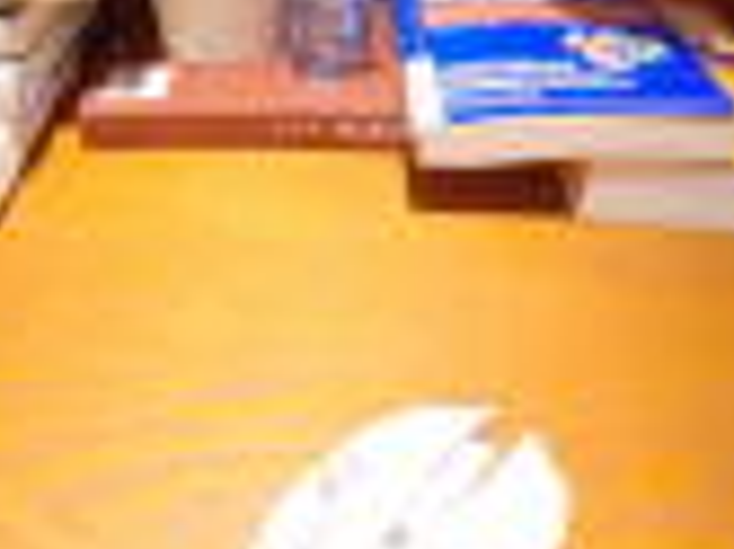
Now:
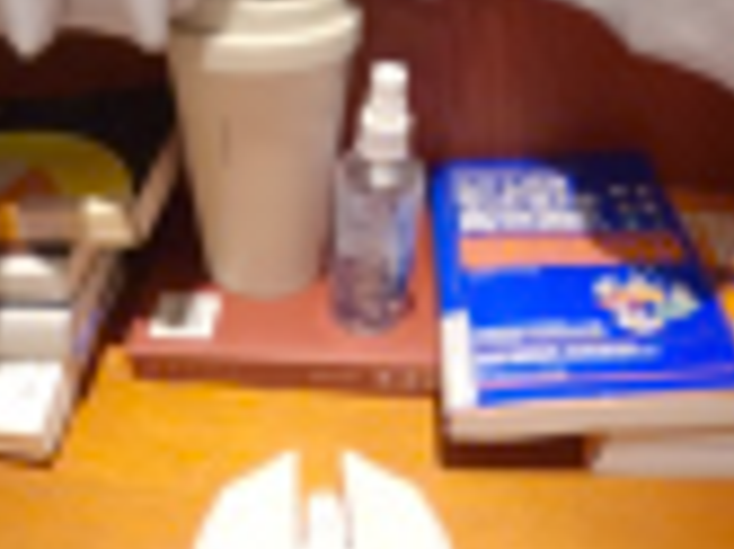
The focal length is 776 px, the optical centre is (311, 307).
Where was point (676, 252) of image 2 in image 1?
[645, 17]
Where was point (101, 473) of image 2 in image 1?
[48, 230]
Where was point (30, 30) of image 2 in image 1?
out of view
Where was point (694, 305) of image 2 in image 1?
[668, 53]
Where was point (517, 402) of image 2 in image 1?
[488, 120]
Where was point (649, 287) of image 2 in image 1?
[620, 38]
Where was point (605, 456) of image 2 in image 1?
[588, 192]
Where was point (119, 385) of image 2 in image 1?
[70, 158]
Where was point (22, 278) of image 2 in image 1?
out of view
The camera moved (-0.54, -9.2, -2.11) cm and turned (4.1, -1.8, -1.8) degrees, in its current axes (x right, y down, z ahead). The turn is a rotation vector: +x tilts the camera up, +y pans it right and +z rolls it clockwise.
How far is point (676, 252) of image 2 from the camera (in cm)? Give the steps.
Match in image 1: (645, 17)
Lens distortion: too large to triangulate
Estimated depth ≈ 39.0 cm
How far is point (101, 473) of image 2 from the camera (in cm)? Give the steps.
Match in image 1: (48, 230)
Lens distortion: too large to triangulate
Estimated depth ≈ 35.3 cm
